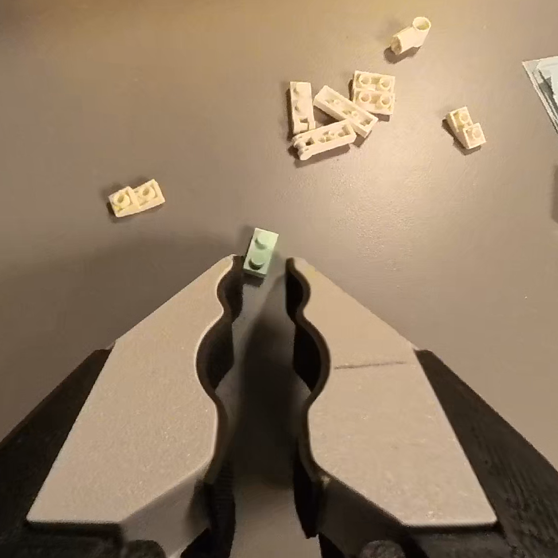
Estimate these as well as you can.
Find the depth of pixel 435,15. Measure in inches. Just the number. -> 8.1
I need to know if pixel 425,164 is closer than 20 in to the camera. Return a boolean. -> true
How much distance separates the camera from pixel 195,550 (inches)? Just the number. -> 4.9
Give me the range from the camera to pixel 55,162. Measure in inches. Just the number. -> 6.3
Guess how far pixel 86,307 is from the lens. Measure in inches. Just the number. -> 5.7
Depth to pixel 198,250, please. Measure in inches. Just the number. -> 6.1
